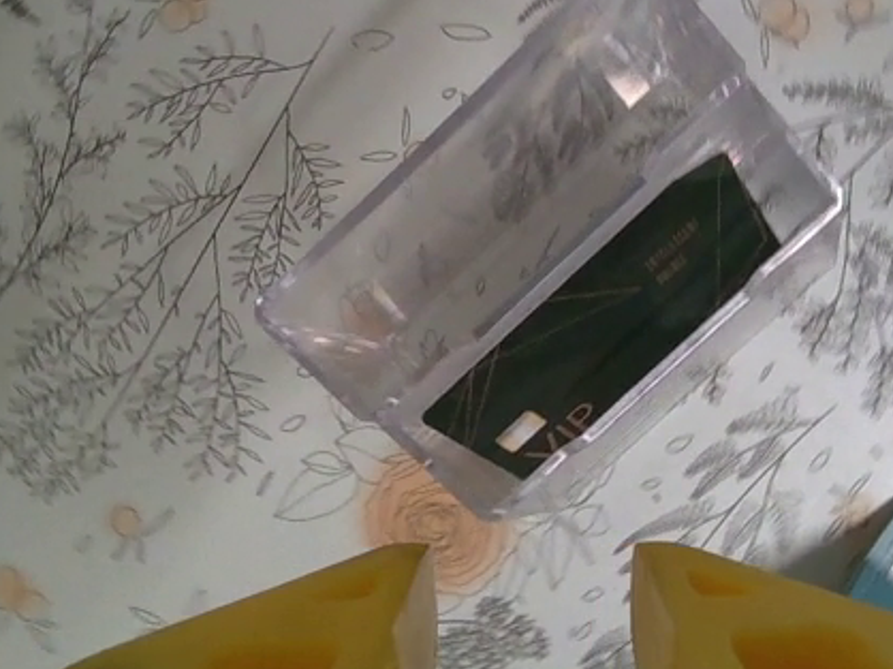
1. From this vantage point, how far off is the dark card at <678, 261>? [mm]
178
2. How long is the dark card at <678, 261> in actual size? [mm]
81
